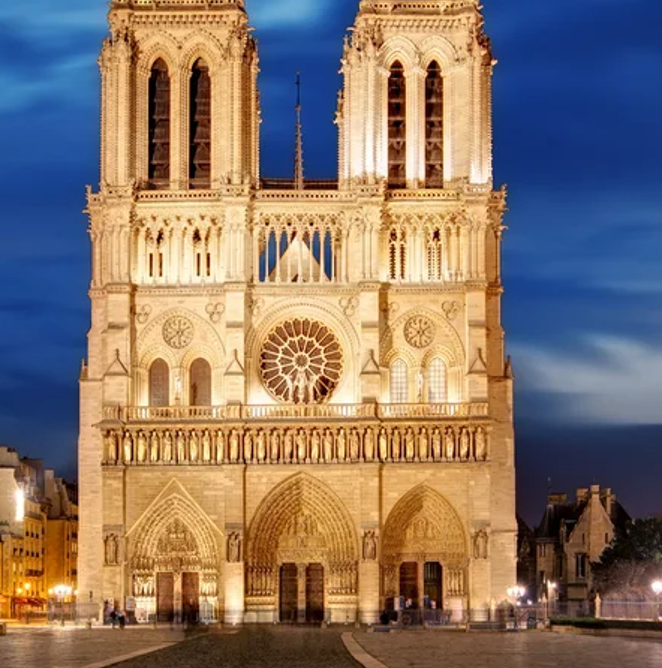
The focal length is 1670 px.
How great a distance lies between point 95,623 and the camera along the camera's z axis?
68.7 meters

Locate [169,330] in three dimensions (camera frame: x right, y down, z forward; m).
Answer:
(-6.93, -0.16, 71.62)

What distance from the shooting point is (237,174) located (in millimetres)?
71613

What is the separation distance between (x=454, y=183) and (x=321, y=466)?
13754 mm

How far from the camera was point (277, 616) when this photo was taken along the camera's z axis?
227 feet

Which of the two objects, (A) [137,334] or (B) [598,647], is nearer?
(B) [598,647]

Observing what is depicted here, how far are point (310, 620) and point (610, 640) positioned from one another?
22.8 m

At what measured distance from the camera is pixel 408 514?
70.0 m

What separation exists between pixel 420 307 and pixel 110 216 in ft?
45.6

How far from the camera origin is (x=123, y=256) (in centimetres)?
7120

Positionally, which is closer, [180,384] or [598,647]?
[598,647]

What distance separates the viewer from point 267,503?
6934 cm

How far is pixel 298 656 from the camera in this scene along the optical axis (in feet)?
126

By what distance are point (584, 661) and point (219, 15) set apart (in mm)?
44680

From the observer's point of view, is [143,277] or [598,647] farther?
[143,277]

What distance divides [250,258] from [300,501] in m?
10.6

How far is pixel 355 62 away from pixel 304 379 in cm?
1425

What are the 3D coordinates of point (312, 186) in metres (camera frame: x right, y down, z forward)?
(-0.88, -6.89, 77.93)

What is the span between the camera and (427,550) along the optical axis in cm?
6992

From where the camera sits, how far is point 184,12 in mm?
73308

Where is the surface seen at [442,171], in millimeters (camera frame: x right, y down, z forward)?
(4912, -7156, 73548)
